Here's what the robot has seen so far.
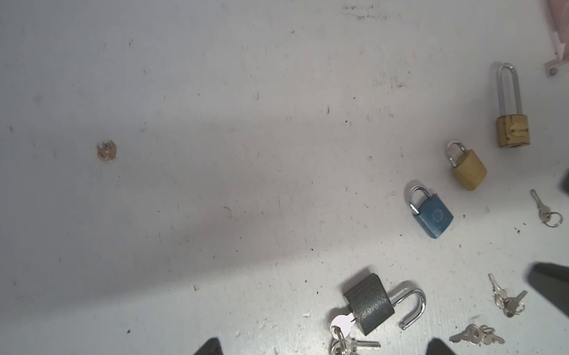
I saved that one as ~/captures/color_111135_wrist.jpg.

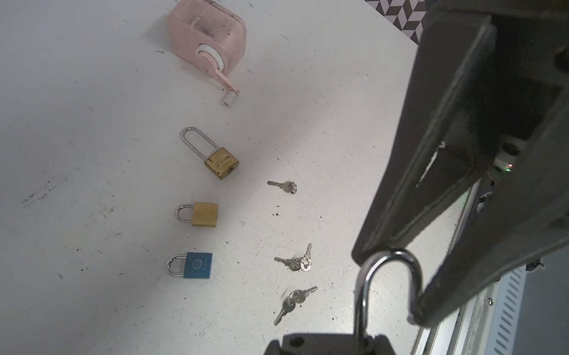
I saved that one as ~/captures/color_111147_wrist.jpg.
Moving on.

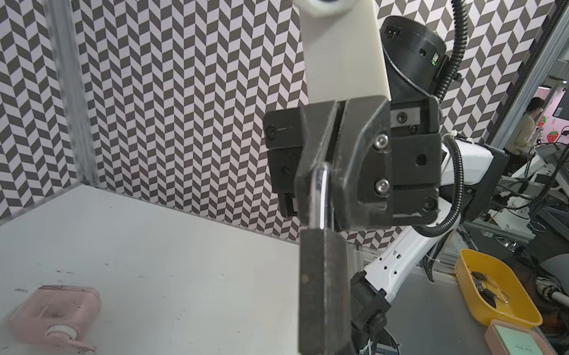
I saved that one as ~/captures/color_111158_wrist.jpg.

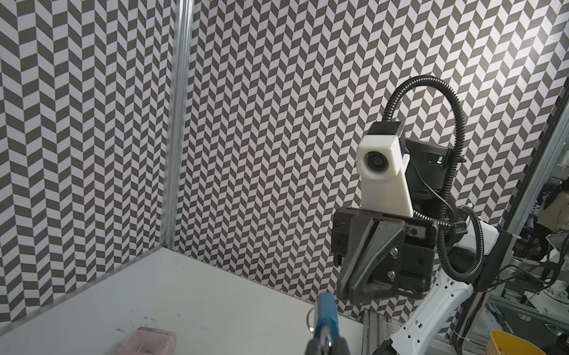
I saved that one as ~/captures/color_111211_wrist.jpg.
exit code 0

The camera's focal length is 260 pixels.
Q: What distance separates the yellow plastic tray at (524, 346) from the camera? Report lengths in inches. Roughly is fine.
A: 25 inches.
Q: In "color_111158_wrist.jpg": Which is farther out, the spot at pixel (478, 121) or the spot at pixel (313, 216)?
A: The spot at pixel (478, 121) is farther.
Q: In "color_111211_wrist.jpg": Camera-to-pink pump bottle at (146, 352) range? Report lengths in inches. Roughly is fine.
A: Looks like 20 inches.
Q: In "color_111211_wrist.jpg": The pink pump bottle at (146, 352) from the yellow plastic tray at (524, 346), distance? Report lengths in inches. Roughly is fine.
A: 39 inches
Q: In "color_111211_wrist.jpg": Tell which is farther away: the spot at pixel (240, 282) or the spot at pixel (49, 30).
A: That's the spot at pixel (240, 282).
